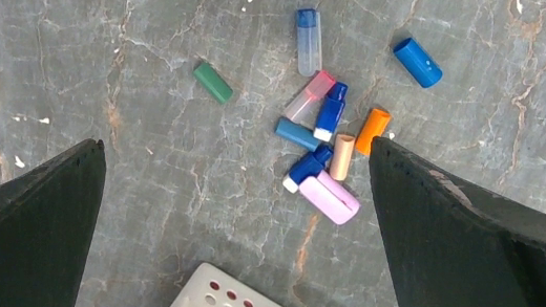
Operator: Please estimate the fingertips' distance from the blue-tipped pale pen seen at column 307, row 15. (Unit: inches) Round it.
Robot: That's about 6 in.
